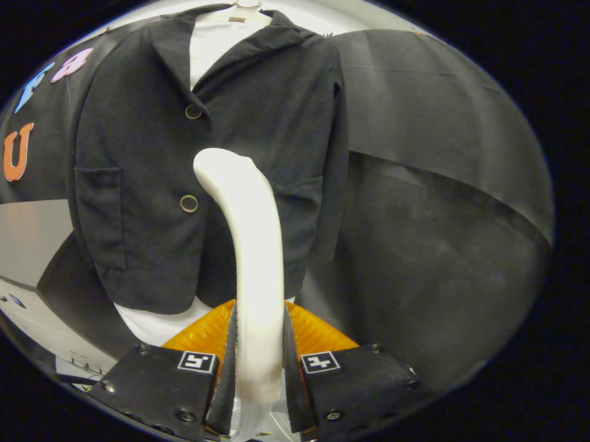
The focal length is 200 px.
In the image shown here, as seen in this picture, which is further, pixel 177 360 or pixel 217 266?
pixel 217 266

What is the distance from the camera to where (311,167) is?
26.7 centimetres

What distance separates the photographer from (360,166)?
0.557 meters

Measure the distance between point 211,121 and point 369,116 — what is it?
0.501 m

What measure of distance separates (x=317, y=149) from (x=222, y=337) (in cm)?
26.8

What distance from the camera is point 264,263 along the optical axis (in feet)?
0.397

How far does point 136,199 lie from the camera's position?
17.5 centimetres

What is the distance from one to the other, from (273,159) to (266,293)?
190 millimetres

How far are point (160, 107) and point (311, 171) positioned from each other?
220mm

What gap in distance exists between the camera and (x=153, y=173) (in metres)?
0.176

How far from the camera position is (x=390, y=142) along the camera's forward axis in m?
0.457

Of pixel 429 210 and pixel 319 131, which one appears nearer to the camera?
pixel 319 131

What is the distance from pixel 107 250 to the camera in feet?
0.557

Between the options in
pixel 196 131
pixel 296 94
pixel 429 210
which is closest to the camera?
pixel 196 131

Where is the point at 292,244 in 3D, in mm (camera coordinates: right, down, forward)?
(-3, 40, 290)

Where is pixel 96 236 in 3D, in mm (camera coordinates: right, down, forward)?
(-253, 22, 156)

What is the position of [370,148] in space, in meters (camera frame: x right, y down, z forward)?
(0.226, -0.238, 0.506)

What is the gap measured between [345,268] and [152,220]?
1.985 feet

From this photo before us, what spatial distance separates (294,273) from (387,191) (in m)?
0.374

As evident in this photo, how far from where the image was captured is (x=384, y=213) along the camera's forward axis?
1.706 ft

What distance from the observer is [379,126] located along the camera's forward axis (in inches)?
18.48

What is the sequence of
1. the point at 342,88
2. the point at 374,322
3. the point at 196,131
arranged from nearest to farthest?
the point at 196,131 → the point at 342,88 → the point at 374,322
